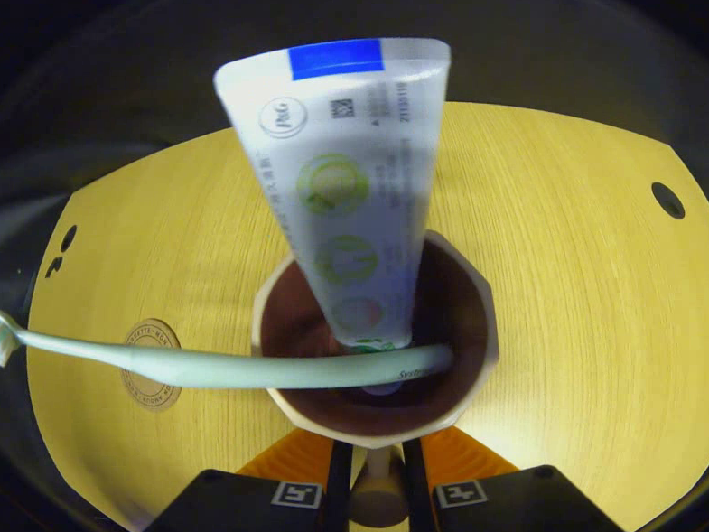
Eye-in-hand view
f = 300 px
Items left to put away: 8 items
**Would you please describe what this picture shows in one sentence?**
A wrist or gripper camera looks down at a cup holding a white tube and a pale green toothbrush on a light wood-grain surface, with the gripper's black and orange fingers at the bottom edge.

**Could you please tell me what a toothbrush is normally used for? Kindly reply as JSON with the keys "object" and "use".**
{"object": "toothbrush", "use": "cleaning teeth"}

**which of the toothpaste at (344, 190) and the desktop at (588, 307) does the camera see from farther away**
The desktop.

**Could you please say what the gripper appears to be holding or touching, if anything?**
The gripper's fingers appear to be around the handle of the cup.

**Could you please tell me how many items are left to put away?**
8 items

